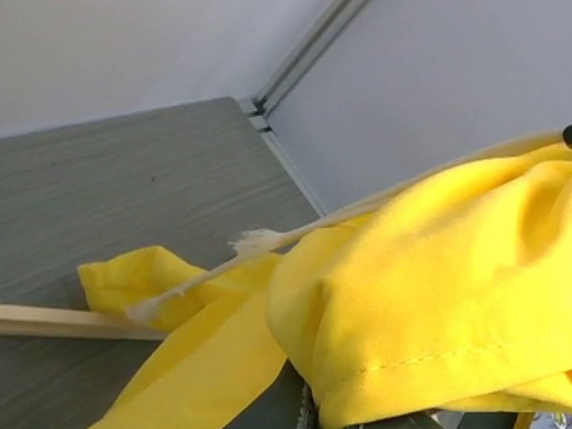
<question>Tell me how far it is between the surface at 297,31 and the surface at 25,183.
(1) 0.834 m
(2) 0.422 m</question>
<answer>(2) 0.422 m</answer>
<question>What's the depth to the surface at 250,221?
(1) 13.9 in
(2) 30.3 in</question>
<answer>(2) 30.3 in</answer>
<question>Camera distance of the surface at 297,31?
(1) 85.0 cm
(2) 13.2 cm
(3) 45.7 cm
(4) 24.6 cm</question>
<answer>(1) 85.0 cm</answer>
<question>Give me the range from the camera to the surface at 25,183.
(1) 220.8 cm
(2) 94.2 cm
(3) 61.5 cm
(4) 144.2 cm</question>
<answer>(3) 61.5 cm</answer>
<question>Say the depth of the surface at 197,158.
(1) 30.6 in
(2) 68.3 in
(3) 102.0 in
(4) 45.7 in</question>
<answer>(1) 30.6 in</answer>
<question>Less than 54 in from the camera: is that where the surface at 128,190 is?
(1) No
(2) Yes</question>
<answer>(2) Yes</answer>
